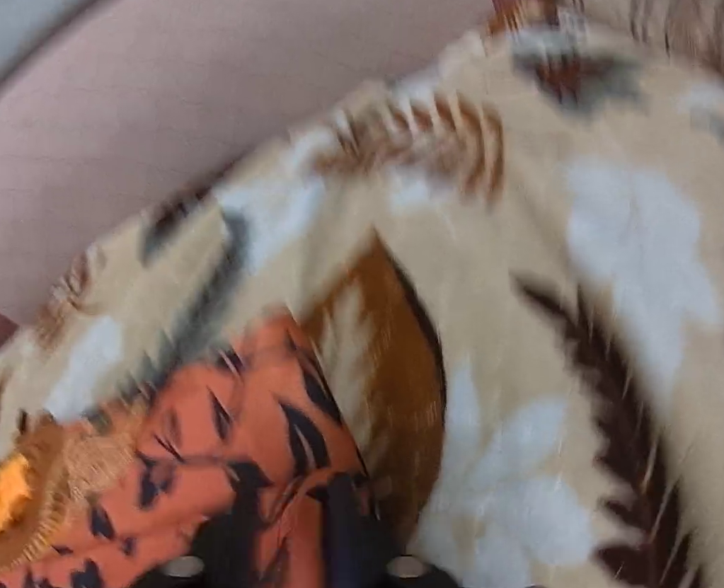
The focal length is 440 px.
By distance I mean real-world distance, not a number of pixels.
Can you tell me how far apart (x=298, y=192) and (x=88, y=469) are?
206 millimetres

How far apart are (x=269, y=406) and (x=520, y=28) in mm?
422

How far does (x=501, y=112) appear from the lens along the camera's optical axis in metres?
0.259

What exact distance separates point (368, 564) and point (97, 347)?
0.869 feet

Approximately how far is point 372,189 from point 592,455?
183 mm

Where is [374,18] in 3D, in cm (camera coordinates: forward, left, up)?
(34.2, -2.2, 25.3)

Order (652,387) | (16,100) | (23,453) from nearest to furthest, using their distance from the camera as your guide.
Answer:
(652,387)
(23,453)
(16,100)

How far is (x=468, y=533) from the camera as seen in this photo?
0.447 ft

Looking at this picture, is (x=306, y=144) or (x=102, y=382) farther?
(x=306, y=144)

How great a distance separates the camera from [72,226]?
346 millimetres

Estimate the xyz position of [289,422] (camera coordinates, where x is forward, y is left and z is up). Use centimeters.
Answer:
(15.2, 2.6, -4.6)

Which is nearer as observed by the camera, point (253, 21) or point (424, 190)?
point (424, 190)

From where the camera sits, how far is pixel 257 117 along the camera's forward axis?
1.158 feet

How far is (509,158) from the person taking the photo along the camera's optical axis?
228 mm

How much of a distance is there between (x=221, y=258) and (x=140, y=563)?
0.607 ft

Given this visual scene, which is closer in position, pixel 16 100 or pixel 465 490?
pixel 465 490

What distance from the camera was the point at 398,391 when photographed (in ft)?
0.587

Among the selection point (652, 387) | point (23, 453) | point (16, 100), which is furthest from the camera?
point (16, 100)

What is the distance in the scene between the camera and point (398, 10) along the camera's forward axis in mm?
344

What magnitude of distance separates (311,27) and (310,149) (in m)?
0.139

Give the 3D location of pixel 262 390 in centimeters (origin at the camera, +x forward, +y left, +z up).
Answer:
(16.1, 3.8, -3.7)

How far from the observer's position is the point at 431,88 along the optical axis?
31.8cm

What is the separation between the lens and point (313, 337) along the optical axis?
0.208 m
